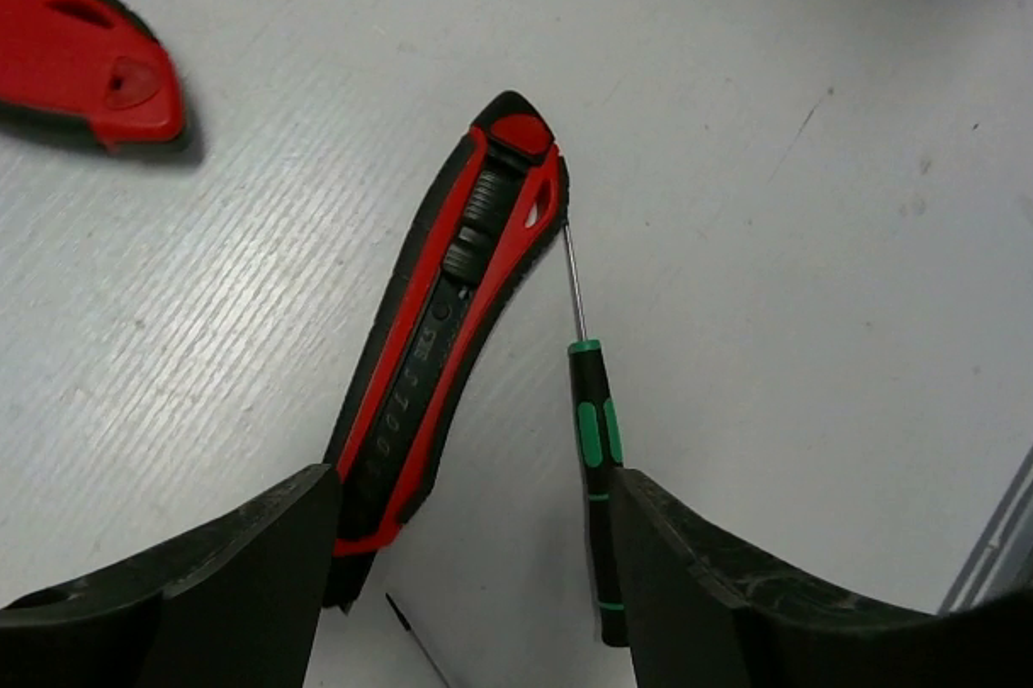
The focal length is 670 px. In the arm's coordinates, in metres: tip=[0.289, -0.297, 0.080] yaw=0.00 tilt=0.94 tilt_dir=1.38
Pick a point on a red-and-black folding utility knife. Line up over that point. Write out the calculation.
Red-and-black folding utility knife: at (449, 316)
Where the gripper would land: (437, 470)
Gap right in the image ≈ 0.003 m
Gap up in the image ≈ 0.046 m
Image right, in the arm's axes = (cos(yaw), sin(yaw)) = (cos(0.00), sin(0.00)) = (1.000, 0.000)
Image up, in the arm's axes = (-sin(yaw), cos(yaw)) = (0.000, 1.000)
Move = gap right * image right + gap up * image up = 0.003 * (1.000, 0.000) + 0.046 * (0.000, 1.000) = (0.003, 0.046) m
New position = tip + move = (0.289, -0.297) + (0.003, 0.046) = (0.292, -0.251) m
Distance to move = sqrt(0.003^2 + 0.046^2) = 0.046 m
Lined up to begin with (within 0.02 m)? 0.046 >= 0.02, so no
